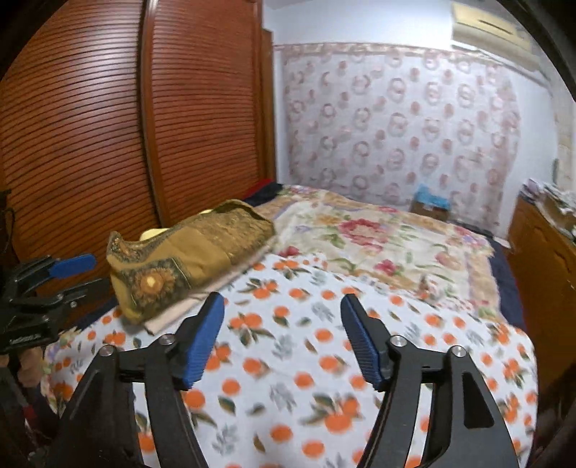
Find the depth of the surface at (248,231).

~37.9 centimeters.

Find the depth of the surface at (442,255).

~83.5 centimeters.

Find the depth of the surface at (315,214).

~122.4 centimeters.

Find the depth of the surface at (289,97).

~188.3 centimeters.

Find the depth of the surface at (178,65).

~63.2 centimeters.

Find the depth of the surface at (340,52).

~141.5 centimeters.

